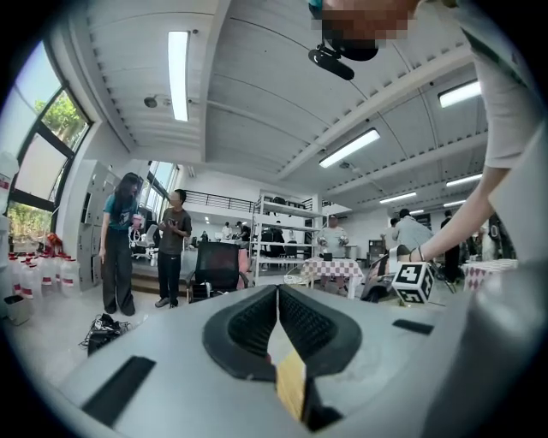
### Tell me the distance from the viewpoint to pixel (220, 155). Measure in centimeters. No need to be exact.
261 cm.

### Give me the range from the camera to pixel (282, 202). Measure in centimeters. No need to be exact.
303 cm from the camera.

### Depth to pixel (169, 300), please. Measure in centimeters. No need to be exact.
130 cm from the camera.

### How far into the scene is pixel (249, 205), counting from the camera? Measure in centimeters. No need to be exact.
808 cm, roughly.

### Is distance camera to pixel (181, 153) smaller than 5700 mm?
yes

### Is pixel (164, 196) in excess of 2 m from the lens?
yes

